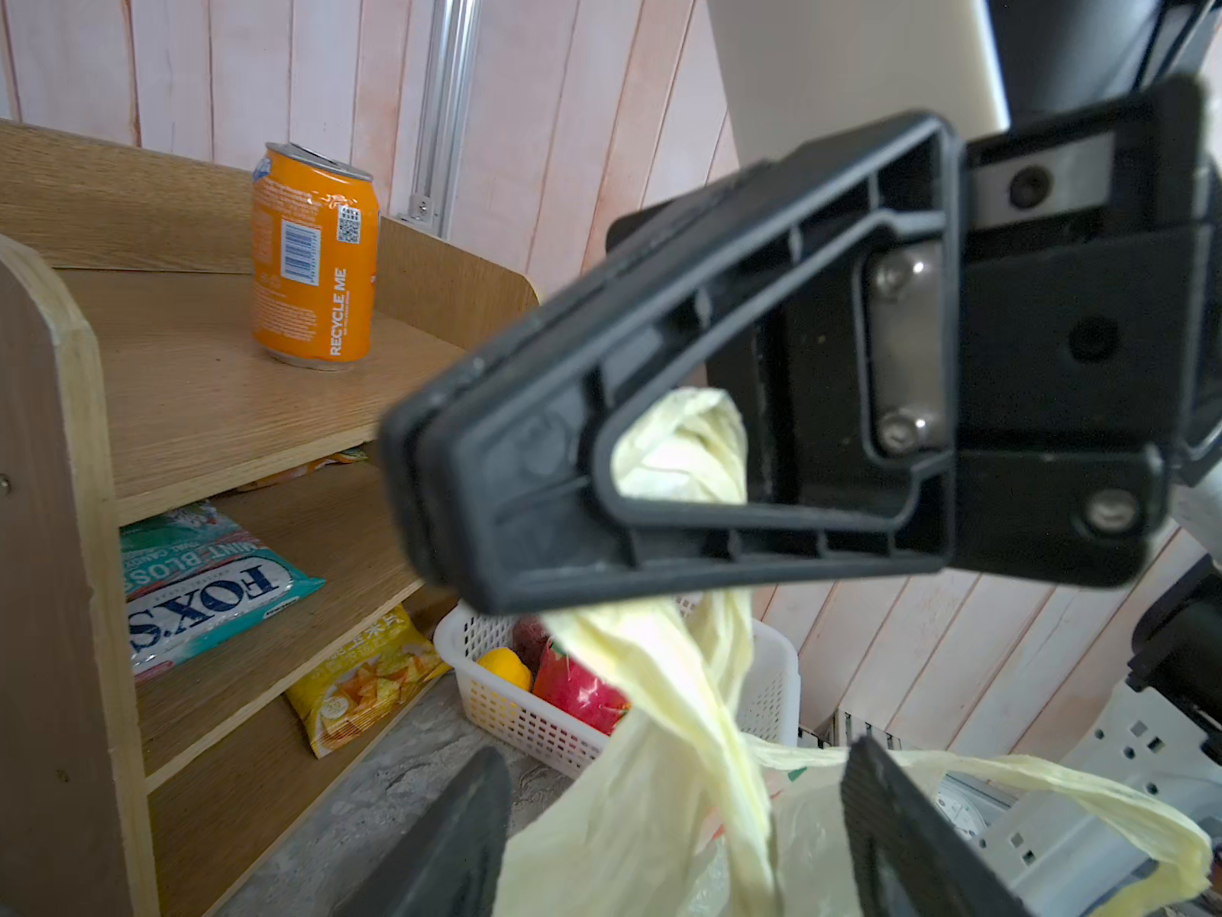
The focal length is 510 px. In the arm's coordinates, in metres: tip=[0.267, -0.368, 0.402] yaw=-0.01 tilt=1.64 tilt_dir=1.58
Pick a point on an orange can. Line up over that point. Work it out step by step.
Orange can: at (314, 254)
Where the gripper would land: (669, 771)
Error right in the image ~ -0.223 m
Error up in the image ~ 0.261 m
Image right, in the arm's axes = (cos(yaw), sin(yaw)) = (cos(-0.01), sin(-0.01)) = (1.000, -0.010)
Image up, in the arm's axes = (-sin(yaw), cos(yaw)) = (0.010, 1.000)
Move = error right * image right + error up * image up = -0.223 * (1.000, -0.010) + 0.261 * (0.010, 1.000) = (-0.220, 0.263) m
Target = tip + move = (0.267, -0.368) + (-0.220, 0.263) = (0.047, -0.105) m
Distance to move = sqrt((-0.220)**2 + 0.263**2) = 0.343 m
Lined up to begin with (within 0.02 m)? 0.343 >= 0.02, so no
